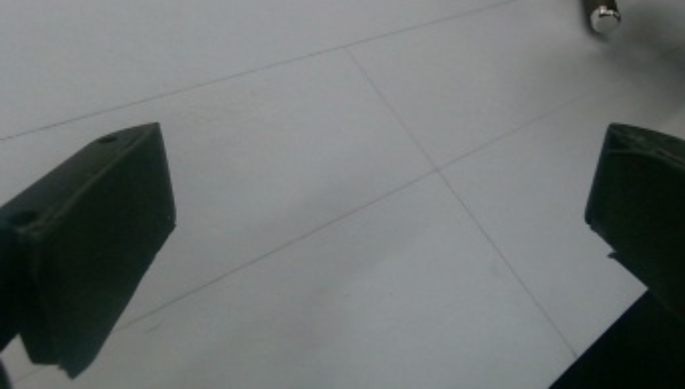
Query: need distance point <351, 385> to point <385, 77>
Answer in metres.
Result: Just about 0.164 metres.
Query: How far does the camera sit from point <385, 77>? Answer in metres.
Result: It's roughly 0.249 metres from the lens.
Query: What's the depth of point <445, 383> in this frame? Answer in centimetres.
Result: Close to 17.6 centimetres.
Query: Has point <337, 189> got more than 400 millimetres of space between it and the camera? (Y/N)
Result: N
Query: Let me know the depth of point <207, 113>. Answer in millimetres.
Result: Roughly 208 millimetres from the viewpoint.
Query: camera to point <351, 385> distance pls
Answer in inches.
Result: Estimated at 6.6 inches.
